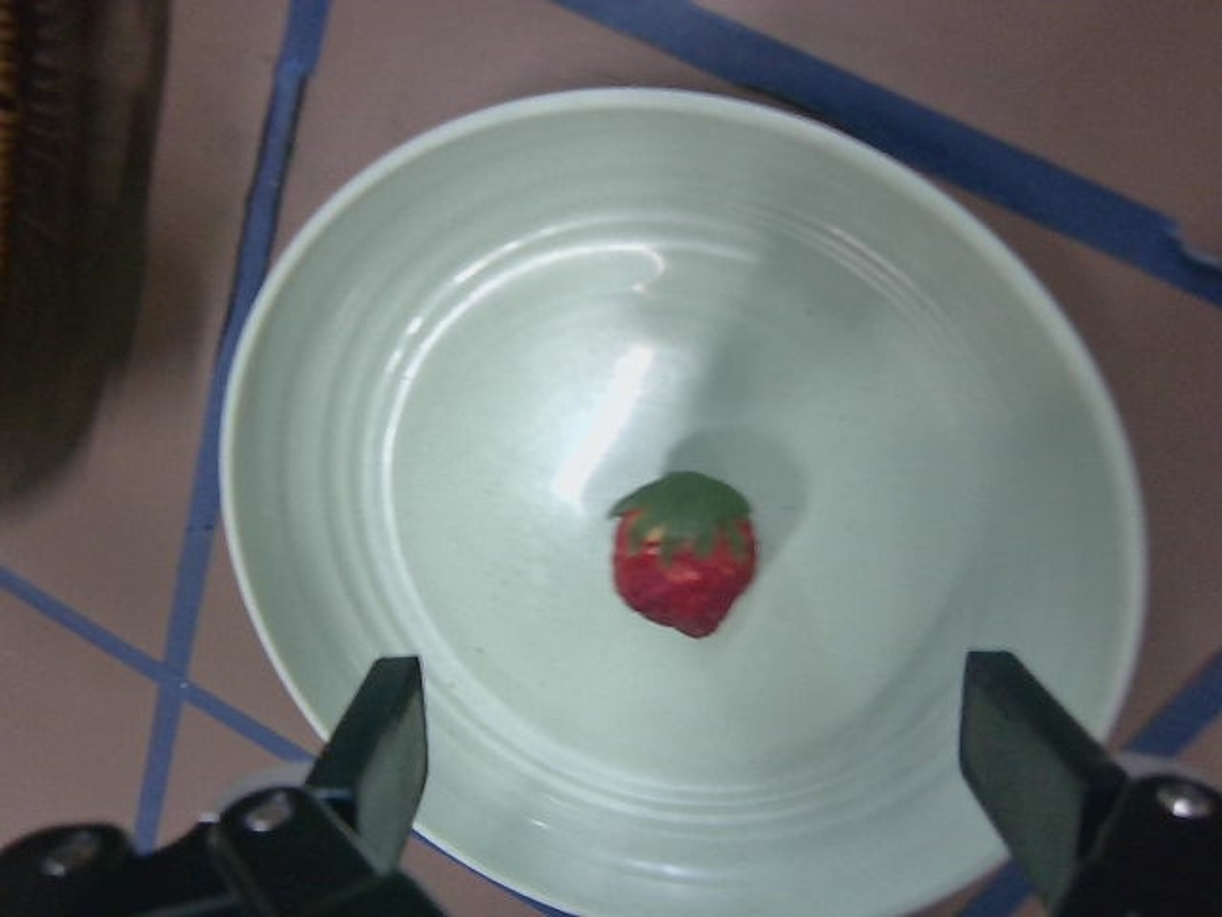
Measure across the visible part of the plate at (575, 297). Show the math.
True size ≈ 19.2 cm
Edges: (224, 503), (1138, 503)
Size in pixels = 1138 − 224 = 914 px
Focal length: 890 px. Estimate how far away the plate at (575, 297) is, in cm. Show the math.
Distance from the camera = focal length × true size / size in pixels = 890 × 19.2 / 914 = 18.7 cm
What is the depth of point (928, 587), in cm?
18.7
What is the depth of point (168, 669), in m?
0.288
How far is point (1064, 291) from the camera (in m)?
0.163
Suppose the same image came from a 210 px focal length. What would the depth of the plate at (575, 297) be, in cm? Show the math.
Distance from the camera = focal length × true size / size in pixels = 210 × 19.2 / 914 = 4.4 cm
